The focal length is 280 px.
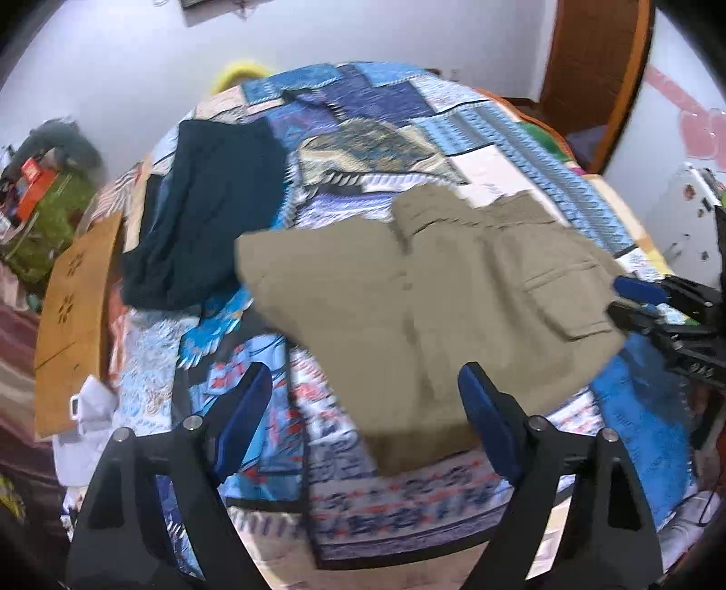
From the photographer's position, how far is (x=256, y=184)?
344 millimetres

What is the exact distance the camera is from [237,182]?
34.8 cm

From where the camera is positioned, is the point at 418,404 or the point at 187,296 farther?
the point at 187,296

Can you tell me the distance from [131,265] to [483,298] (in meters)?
0.370

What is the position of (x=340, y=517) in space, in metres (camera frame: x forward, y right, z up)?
(0.098, -0.011, -0.104)

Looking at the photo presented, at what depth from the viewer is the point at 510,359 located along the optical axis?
0.118m

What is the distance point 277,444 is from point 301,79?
74.8 cm

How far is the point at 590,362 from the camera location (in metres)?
0.111

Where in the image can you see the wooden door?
(595, 67)

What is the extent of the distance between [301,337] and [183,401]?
8.19 inches

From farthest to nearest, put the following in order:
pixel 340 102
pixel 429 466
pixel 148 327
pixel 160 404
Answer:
pixel 340 102 → pixel 148 327 → pixel 160 404 → pixel 429 466

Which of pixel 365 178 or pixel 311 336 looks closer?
pixel 311 336

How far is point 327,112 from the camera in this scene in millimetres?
487

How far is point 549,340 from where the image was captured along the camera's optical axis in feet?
0.390

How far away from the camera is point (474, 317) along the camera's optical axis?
0.135 metres

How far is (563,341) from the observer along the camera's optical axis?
0.390ft

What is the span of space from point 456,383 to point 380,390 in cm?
3.5

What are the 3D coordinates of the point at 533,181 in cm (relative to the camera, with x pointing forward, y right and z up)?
(32.2, 24.2, 15.9)

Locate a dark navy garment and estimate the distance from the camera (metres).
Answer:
[205,222], 0.316 metres
